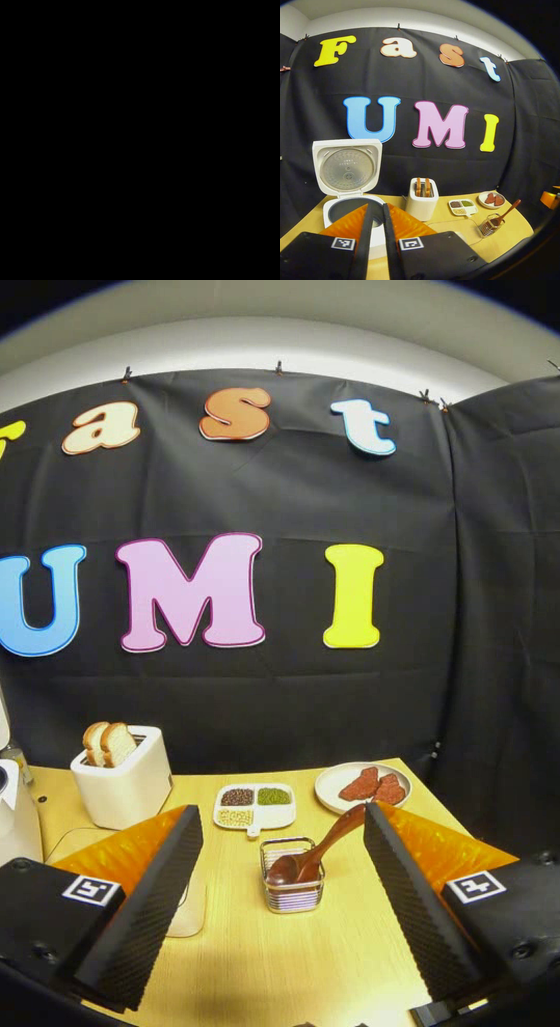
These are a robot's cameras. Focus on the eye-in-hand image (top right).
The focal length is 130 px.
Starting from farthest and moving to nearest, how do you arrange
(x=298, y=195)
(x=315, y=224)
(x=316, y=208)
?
(x=298, y=195)
(x=316, y=208)
(x=315, y=224)

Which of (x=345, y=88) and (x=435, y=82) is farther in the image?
(x=435, y=82)

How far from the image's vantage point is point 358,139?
382mm

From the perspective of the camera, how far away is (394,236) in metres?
0.067

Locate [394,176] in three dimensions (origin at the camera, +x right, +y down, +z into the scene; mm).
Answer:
(-141, 244, 739)

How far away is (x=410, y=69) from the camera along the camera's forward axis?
2.324 ft

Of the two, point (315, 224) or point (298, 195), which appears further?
point (298, 195)

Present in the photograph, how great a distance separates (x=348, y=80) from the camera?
2.073 feet

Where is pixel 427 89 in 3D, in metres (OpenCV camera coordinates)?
(0.062, -0.338, 0.737)

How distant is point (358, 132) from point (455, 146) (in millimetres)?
582

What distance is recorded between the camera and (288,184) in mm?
497

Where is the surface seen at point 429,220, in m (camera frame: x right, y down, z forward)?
(0.080, 0.411, 0.508)

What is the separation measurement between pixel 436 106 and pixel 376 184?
63.6 centimetres

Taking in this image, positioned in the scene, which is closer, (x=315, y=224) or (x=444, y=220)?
(x=315, y=224)

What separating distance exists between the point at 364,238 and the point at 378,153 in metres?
0.396

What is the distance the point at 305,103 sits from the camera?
549mm

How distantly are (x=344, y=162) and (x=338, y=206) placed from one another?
18.5 centimetres

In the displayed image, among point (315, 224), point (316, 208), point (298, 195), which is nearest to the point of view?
point (315, 224)

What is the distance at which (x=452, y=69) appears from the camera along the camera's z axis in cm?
76.6

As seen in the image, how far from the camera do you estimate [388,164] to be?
0.726 metres

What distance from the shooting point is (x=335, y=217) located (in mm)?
281

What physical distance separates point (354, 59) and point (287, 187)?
110.7 cm

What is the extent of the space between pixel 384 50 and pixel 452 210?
112.2 cm
